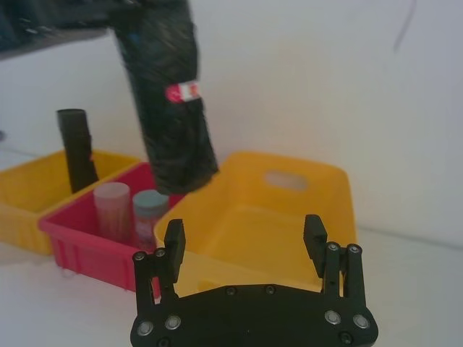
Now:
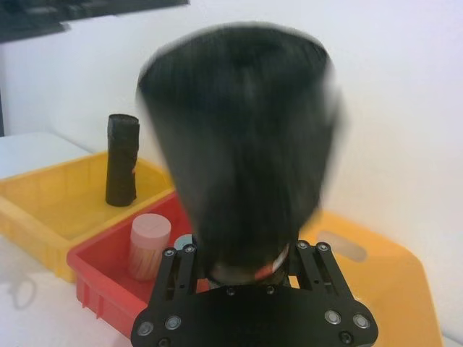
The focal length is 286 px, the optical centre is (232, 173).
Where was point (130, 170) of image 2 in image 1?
[88, 158]
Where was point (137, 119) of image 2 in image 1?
[83, 110]
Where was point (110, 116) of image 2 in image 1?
[58, 112]
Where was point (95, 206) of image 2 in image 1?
[62, 198]
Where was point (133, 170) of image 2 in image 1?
[91, 158]
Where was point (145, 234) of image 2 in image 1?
[107, 196]
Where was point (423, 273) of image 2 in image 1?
[347, 179]
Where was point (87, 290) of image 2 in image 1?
[63, 249]
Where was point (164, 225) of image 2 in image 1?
[123, 188]
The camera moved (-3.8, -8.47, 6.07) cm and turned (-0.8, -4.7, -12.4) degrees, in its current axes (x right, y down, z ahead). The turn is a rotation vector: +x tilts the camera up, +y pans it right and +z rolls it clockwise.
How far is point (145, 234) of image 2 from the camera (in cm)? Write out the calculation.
Match in image 1: (107, 196)
Lens distortion: small
Without the rotation = (107, 196) rotated by (0.8, 4.7, 12.4) degrees = (132, 167)
Parallax in y = 167 - 234 = -67 px
Pixels from centre = 167 - 173 = -6 px
Depth = (focal length * move down - pixels from centre * move ahead) / parallax = (286 * (-8.47) - (-6) * 6.07) / (-67) = (-2422.42 - (-36.42)) / (-67) = -2386 / (-67) = 35.6 cm
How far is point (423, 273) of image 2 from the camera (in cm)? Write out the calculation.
Match in image 1: (347, 179)
Lens distortion: small
Without the rotation = (347, 179) rotated by (0.8, 4.7, 12.4) degrees = (371, 203)
Parallax in y = 203 - 273 = -70 px
Pixels from centre = 203 - 173 = 30 px
Depth = (focal length * move down - pixels from centre * move ahead) / parallax = (286 * (-8.47) - 30 * 6.07) / (-70) = (-2422.42 - 182.1) / (-70) = -2604.52 / (-70) = 37.2 cm
